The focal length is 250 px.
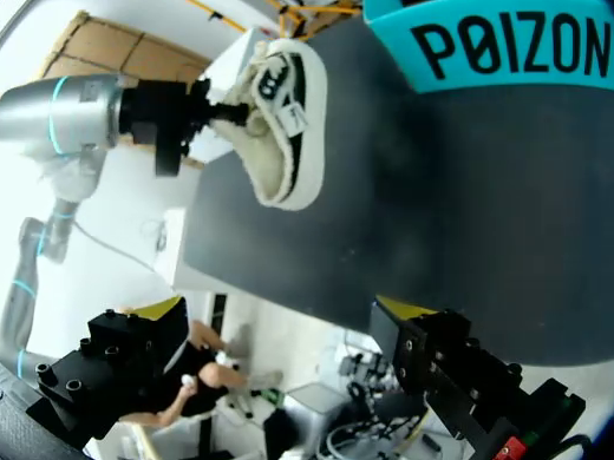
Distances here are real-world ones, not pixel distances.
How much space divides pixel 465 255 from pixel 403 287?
0.091 meters

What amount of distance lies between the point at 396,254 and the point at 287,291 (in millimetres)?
206

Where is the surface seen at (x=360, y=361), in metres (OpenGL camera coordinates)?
(0.231, -0.540, -0.913)

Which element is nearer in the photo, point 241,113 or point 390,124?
point 241,113

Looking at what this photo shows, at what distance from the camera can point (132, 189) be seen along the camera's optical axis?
1.290 metres

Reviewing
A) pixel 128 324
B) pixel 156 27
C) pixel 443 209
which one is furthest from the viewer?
pixel 156 27

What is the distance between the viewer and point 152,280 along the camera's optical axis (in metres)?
1.434

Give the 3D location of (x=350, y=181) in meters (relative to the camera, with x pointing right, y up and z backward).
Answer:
(0.070, 0.077, -0.392)

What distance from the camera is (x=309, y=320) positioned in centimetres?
129.8

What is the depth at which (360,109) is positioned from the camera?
40.0 cm

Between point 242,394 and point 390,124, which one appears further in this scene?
point 242,394

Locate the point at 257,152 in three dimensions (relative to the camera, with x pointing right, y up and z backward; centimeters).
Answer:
(-5.8, 9.3, -28.7)

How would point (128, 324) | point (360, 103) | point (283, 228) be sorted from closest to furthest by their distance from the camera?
point (128, 324), point (360, 103), point (283, 228)

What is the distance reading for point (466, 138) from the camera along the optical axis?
26.8 centimetres

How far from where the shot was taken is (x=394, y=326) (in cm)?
8.7

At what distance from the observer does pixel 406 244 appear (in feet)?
1.019

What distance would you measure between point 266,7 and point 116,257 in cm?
241.2

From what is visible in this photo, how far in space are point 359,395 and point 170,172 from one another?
42.56 inches

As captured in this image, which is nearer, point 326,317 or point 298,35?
point 326,317

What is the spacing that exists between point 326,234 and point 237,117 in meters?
0.224

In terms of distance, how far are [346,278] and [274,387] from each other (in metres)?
1.379

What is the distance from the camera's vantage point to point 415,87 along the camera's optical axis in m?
0.313

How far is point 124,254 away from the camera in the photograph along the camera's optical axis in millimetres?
1260
